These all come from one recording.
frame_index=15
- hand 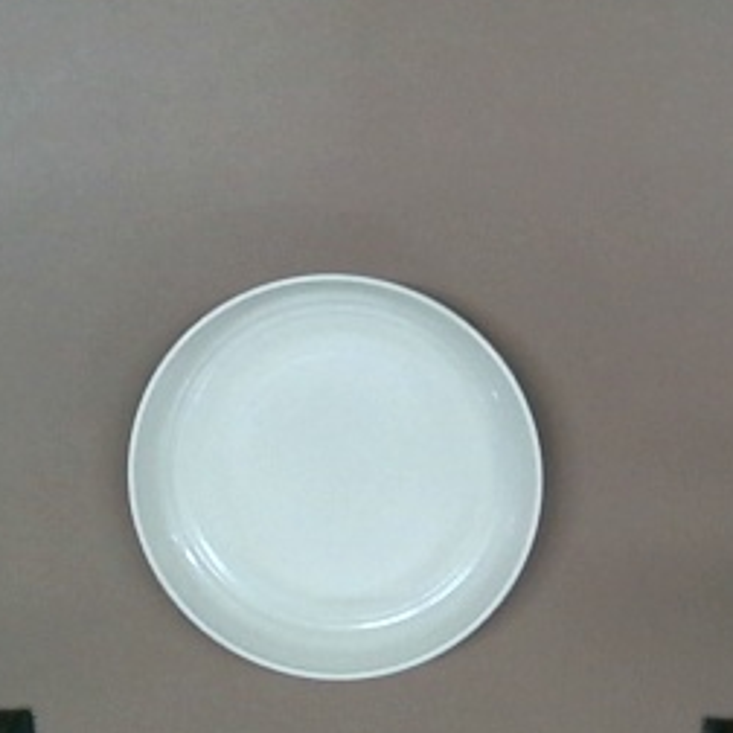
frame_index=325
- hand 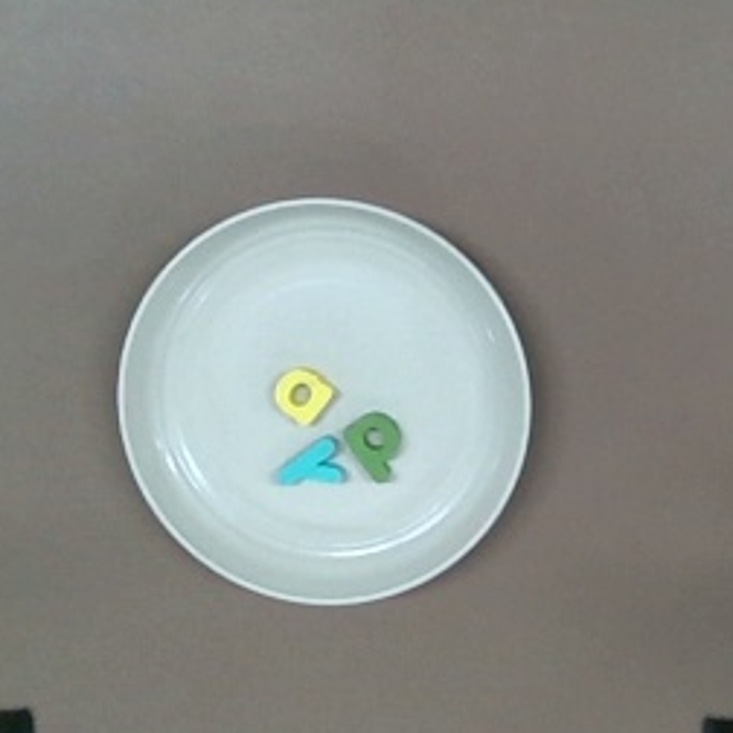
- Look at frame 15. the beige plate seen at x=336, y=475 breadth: 0.199 m
